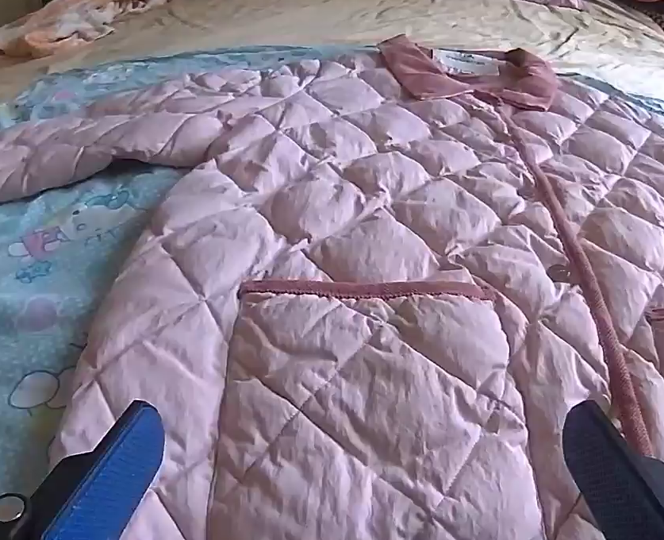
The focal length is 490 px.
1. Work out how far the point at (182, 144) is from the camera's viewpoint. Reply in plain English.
The point at (182, 144) has a depth from the camera of 42.2 cm.
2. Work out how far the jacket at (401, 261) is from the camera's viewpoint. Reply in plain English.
The jacket at (401, 261) has a depth from the camera of 29.1 cm.
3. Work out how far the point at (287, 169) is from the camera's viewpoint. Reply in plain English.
The point at (287, 169) has a depth from the camera of 37.8 cm.
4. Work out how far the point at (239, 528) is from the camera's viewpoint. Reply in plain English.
The point at (239, 528) has a depth from the camera of 18.4 cm.
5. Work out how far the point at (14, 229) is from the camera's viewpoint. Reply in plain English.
The point at (14, 229) has a depth from the camera of 37.3 cm.
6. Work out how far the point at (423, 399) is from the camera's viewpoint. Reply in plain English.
The point at (423, 399) has a depth from the camera of 21.7 cm.
